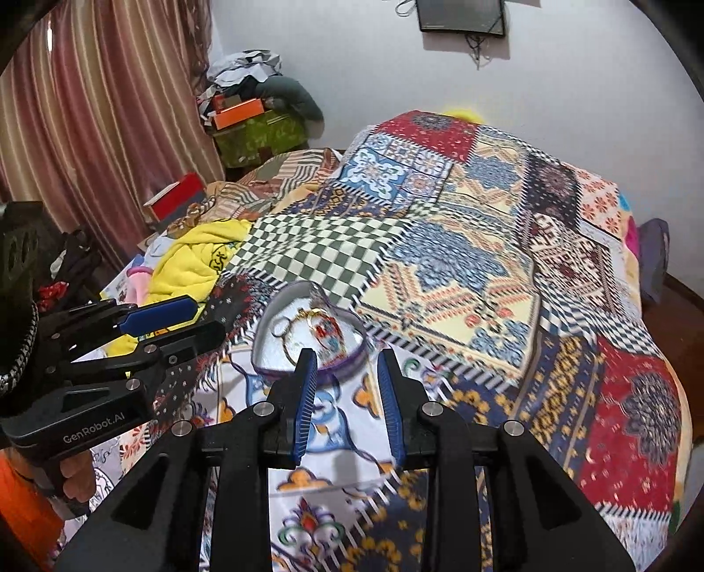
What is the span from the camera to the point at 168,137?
4.156 ft

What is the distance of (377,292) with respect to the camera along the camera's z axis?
0.269m

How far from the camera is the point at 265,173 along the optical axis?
1.038 m

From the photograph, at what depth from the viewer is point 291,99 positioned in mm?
1283

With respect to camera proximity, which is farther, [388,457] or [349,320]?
[349,320]

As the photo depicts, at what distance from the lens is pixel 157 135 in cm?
122.2

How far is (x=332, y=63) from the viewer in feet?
3.753

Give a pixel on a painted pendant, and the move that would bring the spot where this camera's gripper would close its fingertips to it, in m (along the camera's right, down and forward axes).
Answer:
(328, 334), offset (-0.014, 0.000, 0.101)

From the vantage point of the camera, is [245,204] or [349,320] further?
[245,204]

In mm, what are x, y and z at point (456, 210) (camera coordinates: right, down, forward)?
(210, -148, 456)

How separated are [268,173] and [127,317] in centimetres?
104.8

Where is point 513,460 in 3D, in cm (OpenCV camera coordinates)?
(4.6, 4.5, 5.1)

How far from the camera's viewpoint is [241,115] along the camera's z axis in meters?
1.191

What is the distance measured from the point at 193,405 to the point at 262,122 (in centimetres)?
153.1

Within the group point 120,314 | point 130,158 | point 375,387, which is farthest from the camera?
point 130,158

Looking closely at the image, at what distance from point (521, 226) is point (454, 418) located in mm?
497

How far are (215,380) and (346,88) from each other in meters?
1.612

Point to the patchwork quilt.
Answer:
(616, 417)

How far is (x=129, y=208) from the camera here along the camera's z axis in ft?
4.020
